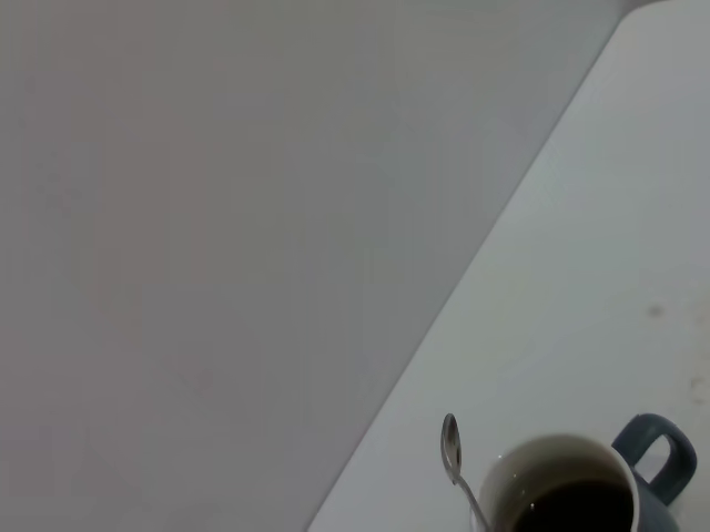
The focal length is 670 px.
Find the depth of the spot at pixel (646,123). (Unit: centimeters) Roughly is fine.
approx. 60 centimeters
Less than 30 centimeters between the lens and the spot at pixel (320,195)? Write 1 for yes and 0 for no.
0
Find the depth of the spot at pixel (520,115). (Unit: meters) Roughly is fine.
approx. 0.63 meters
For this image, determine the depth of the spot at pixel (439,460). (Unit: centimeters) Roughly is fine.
approx. 47 centimeters
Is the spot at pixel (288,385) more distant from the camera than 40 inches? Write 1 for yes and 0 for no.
0
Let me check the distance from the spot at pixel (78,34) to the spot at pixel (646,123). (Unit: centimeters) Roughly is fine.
approx. 47 centimeters
